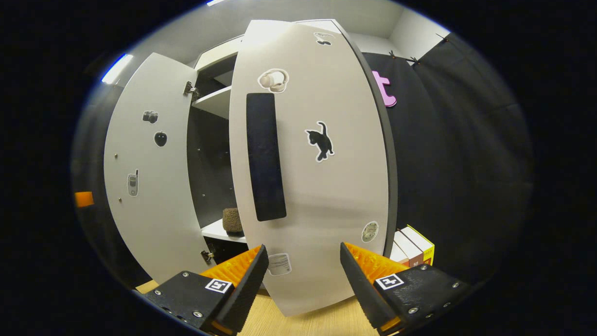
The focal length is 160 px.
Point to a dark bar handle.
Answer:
[265, 157]

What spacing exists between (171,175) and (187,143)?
136 mm

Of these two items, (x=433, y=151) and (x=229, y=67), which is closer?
(x=229, y=67)

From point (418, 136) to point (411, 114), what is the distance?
6.65 inches

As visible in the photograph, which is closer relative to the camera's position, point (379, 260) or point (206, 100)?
point (379, 260)

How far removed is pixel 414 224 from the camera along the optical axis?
0.686 m

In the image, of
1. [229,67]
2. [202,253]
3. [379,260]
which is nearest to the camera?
[379,260]

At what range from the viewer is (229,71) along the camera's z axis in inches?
18.26

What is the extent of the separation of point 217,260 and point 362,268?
0.538m

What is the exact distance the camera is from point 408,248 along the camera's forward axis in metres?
0.294

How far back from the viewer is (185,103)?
13.85 inches

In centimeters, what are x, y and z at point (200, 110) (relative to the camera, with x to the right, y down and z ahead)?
(-35.8, -24.1, 45.2)

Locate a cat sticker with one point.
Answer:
(320, 141)

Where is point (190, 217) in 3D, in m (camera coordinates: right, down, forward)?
(-0.315, 0.159, 0.353)

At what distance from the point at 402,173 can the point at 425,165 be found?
0.169 meters

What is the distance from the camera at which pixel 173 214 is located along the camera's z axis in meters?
0.291

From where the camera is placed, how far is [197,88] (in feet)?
1.291

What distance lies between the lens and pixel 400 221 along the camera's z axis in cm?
71.4

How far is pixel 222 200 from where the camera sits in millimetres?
569
